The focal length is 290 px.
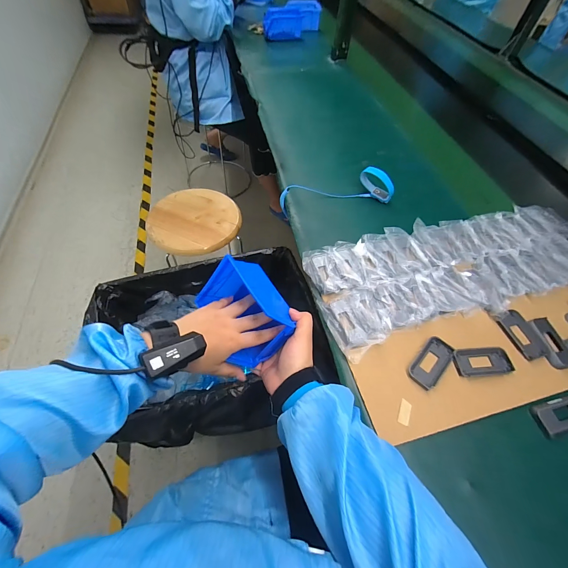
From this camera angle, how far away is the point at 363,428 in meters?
0.317

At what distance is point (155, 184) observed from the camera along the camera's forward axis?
165.0cm

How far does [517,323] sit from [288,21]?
120.1 centimetres

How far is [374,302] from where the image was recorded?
444mm

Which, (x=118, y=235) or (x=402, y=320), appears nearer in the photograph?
(x=402, y=320)

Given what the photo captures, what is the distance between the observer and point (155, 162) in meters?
1.756

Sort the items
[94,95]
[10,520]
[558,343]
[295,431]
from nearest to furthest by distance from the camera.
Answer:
[10,520], [295,431], [558,343], [94,95]

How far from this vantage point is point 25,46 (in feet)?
5.077

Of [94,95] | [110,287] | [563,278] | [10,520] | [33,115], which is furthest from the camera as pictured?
[94,95]

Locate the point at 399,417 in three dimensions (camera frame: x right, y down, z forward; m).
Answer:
(0.145, 0.168, 0.363)

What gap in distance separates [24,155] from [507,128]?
7.216ft

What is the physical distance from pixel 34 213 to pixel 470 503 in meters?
1.926

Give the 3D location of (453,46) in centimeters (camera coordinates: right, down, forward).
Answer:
(78.4, -109.9, 133.7)

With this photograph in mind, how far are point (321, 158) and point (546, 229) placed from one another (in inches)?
18.71

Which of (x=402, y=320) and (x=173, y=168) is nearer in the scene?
(x=402, y=320)

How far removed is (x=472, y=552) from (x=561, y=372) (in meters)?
0.292

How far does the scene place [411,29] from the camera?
1451 mm

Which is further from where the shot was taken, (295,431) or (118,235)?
(118,235)

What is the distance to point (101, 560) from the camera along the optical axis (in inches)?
6.75

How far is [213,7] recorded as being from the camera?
97.0cm

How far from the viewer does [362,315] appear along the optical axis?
427 millimetres

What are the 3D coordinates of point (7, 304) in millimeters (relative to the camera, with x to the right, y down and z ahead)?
(-1110, 82, 1160)

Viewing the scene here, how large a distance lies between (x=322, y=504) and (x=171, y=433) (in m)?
0.326
